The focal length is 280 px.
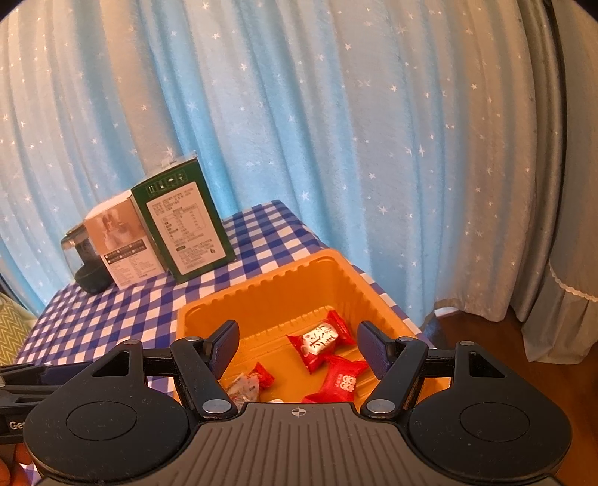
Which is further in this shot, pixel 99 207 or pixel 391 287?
pixel 391 287

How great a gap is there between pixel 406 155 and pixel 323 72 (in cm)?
31.6

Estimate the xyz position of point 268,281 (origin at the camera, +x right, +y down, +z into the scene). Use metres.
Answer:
(-0.035, 0.028, 0.334)

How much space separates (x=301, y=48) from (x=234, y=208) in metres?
0.48

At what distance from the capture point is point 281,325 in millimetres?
347

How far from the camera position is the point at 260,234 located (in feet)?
1.88

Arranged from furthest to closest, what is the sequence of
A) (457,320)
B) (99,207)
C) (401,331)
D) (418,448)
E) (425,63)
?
(457,320) > (425,63) > (99,207) > (401,331) > (418,448)

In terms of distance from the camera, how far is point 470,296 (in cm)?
105.8

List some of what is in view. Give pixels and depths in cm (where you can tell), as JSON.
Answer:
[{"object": "dark glass jar", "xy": [84, 261]}, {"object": "pale wrapper", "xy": [245, 387], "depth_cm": 23.7}, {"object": "orange plastic tray", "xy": [261, 299], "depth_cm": 33.6}, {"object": "white product box", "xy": [123, 243], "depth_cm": 50.1}, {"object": "green carton", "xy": [183, 232], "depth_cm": 45.4}]

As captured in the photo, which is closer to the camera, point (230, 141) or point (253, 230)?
point (253, 230)

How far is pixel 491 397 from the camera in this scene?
51 mm

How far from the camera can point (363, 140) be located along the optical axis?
2.269 ft

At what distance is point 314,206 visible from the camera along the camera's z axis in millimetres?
828

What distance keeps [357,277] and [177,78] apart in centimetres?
71.4

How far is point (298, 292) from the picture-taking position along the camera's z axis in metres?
0.34

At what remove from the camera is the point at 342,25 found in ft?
1.69

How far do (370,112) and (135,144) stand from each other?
617mm

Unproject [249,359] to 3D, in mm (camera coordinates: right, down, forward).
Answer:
(-57, 119, 314)
